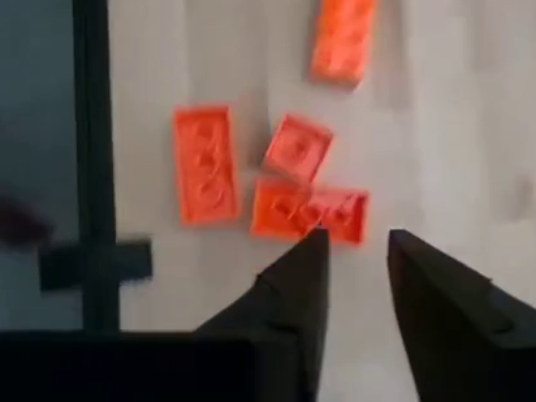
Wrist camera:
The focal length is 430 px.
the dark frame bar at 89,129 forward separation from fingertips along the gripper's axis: 14.2 cm
